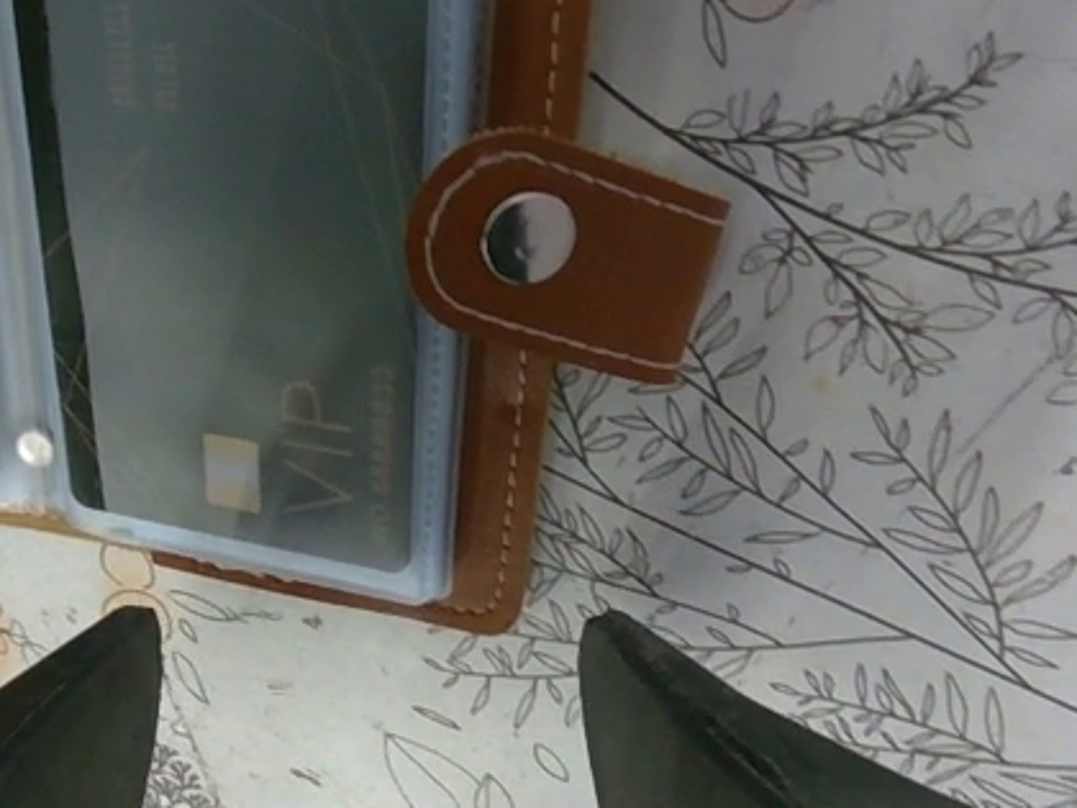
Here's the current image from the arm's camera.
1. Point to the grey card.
(x=237, y=206)
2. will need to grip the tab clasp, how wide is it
0.8 inches
